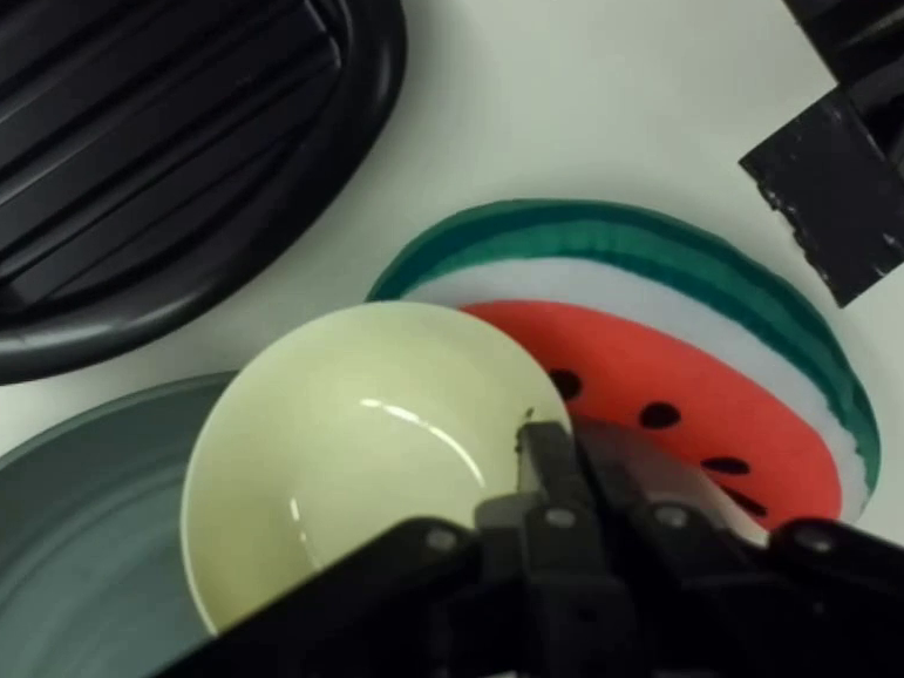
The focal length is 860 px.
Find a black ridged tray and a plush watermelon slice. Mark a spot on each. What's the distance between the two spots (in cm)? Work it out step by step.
Black ridged tray: at (42, 129), depth ≈ 22.8 cm
Plush watermelon slice: at (667, 331), depth ≈ 18.6 cm
Difference in the image plane ≈ 16.3 cm
Depth difference = 22.8 - 18.6 = 4.2 cm
Total distance = √(difference in the image plane² + depth difference²) = √(16.3² + 4.2²) = 16.8 cm
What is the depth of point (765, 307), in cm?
19.0
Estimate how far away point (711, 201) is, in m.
0.23
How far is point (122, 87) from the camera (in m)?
0.23
